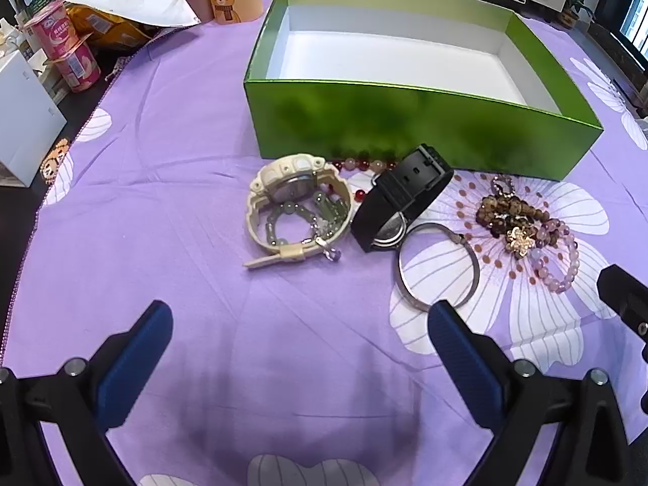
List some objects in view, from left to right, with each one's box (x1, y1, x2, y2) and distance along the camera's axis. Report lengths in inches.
1. pink yogurt cup: [52, 36, 101, 93]; 11.3 in
2. beige wristwatch: [244, 154, 354, 269]; 7.7 in
3. black wristwatch: [351, 144, 454, 252]; 5.8 in
4. silver bangle: [394, 222, 480, 313]; 7.1 in
5. beaded bracelet: [476, 175, 580, 293]; 7.0 in

